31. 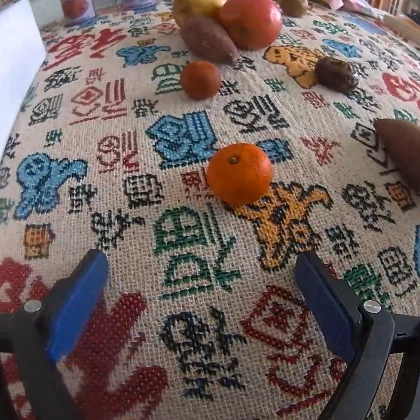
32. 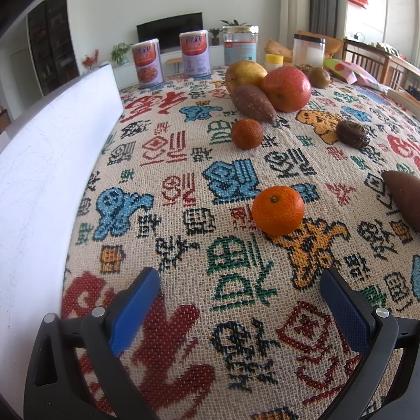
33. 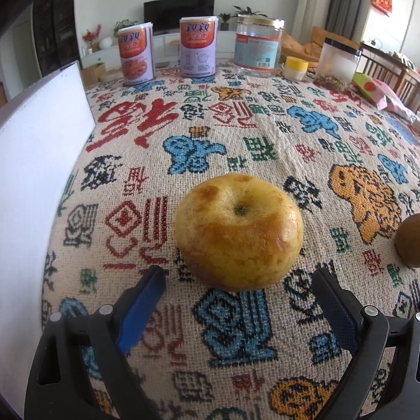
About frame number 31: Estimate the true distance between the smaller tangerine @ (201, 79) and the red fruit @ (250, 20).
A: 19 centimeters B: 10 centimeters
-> B
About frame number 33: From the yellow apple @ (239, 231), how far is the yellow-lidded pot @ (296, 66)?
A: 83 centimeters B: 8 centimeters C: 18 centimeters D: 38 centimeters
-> D
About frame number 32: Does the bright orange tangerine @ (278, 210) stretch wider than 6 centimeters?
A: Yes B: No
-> B
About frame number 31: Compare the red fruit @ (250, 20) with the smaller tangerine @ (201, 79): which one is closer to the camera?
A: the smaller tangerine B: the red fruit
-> A
